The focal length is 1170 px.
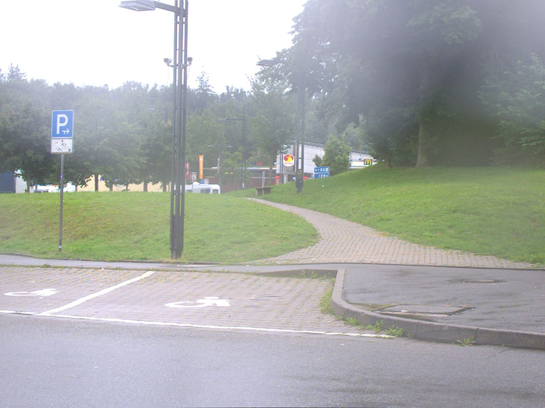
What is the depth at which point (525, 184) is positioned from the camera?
115ft

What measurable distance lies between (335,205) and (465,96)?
11.5m

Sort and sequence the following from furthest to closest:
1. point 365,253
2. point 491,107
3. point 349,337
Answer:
point 491,107, point 365,253, point 349,337

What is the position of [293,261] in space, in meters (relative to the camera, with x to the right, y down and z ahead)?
(0.40, 1.09, 22.05)

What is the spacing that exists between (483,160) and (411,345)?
126 feet

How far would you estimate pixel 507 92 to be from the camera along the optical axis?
4261 cm

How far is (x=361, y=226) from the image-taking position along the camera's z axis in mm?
29474

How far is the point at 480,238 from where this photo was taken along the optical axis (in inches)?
1019

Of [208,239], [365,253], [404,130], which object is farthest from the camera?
[404,130]

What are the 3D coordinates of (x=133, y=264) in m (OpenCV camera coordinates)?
(-2.65, 1.15, 22.27)

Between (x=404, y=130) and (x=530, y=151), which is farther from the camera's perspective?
(x=404, y=130)

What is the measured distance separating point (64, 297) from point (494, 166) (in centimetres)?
2910

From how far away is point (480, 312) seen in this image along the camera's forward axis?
43.1 ft

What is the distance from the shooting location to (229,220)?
27.2 metres

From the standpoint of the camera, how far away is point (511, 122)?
4746 cm

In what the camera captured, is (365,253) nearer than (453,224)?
Yes

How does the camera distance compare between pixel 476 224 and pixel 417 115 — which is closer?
pixel 476 224

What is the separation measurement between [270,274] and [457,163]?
31.1 metres

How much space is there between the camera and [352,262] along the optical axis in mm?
20800

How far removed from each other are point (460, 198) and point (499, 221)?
133 inches

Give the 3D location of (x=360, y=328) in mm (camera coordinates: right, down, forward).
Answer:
(966, 1361, 12764)

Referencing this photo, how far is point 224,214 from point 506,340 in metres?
17.2

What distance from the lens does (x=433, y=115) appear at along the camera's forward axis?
46.2 meters
